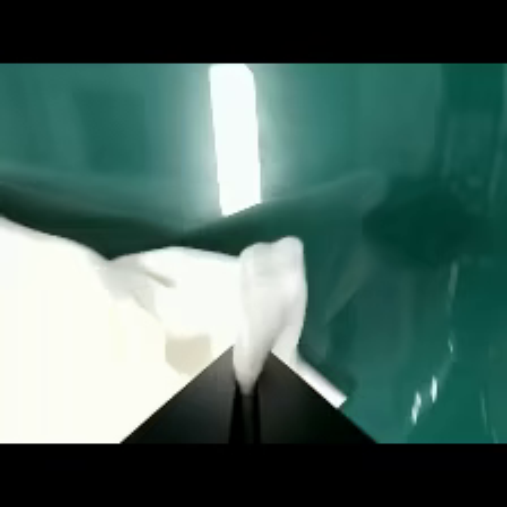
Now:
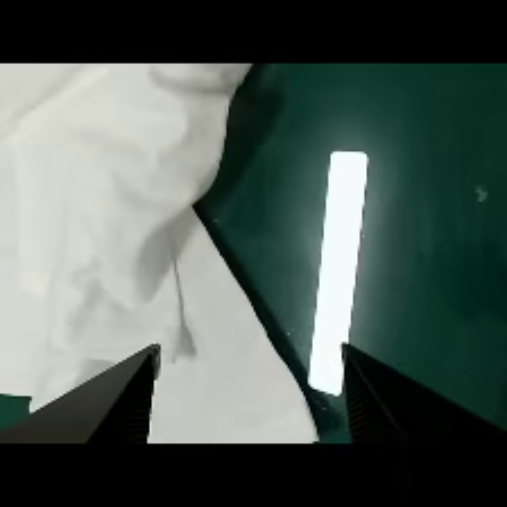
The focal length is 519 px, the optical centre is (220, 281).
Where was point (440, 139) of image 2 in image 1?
out of view
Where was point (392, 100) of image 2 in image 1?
out of view
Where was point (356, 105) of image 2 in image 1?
out of view
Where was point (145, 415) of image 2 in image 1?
on the gripper
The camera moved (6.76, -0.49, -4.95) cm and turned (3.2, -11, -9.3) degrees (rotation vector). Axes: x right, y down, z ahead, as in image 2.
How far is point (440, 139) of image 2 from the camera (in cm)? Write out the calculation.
Same point in image 1: out of view, so can't triangulate
Depth: about 22.9 cm
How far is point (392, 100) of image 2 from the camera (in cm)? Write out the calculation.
Same point in image 1: out of view, so can't triangulate
Depth: about 23.8 cm
